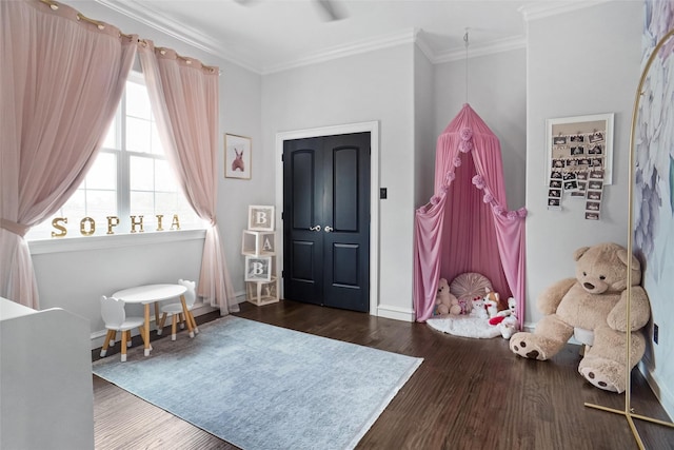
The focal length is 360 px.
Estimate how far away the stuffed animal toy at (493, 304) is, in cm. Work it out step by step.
Edges: (486, 287), (495, 316)
True size ≈ 31.5 cm
Size in the image = √((495 − 486)² + (316 − 287)²) = 30 px
Depth = focal length × true size / size in the image = 360 × 31.5 / 30 = 378.0 cm
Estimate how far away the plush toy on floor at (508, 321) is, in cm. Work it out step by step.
Edges: (508, 297), (508, 339)
True size ≈ 39.0 cm
Size in the image = 339 − 297 = 42 px
Depth = focal length × true size / size in the image = 360 × 39.0 / 42 = 334.3 cm
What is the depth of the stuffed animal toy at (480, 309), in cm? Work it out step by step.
Edges: (480, 296), (480, 318)
True size ≈ 23.2 cm
Size in the image = 318 − 296 = 22 px
Depth = focal length × true size / size in the image = 360 × 23.2 / 22 = 379.6 cm
